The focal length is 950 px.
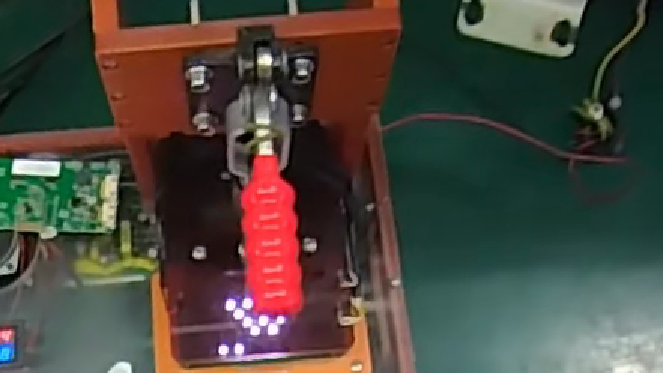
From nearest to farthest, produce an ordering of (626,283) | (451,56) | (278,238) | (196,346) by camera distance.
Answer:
(278,238)
(196,346)
(626,283)
(451,56)

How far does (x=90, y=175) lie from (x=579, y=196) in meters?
0.33

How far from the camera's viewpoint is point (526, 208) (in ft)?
2.21

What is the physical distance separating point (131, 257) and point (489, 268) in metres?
0.25

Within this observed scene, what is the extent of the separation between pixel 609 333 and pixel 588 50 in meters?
0.21

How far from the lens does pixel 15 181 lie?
1.868ft

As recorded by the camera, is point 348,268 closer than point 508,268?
Yes

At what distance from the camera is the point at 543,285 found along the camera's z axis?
667 mm

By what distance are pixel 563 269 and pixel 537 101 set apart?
0.410ft

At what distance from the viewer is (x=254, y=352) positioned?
53.4 centimetres

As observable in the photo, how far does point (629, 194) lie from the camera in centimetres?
67.6

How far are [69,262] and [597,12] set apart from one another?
16.25 inches

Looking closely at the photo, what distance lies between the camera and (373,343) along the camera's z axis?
0.56 metres

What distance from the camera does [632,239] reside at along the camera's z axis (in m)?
0.67

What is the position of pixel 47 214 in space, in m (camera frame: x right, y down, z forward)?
(-0.173, 0.017, 0.563)

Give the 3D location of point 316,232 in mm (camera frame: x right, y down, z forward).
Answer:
(-9, 26, 538)

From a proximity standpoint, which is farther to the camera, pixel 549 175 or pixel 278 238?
pixel 549 175

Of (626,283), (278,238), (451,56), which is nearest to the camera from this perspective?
(278,238)

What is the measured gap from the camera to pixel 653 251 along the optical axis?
66.3 centimetres

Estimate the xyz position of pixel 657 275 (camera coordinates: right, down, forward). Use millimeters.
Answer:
(216, 61, 661)

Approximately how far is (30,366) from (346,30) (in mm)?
291

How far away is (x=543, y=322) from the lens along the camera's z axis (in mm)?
664

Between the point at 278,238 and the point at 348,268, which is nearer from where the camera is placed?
the point at 278,238
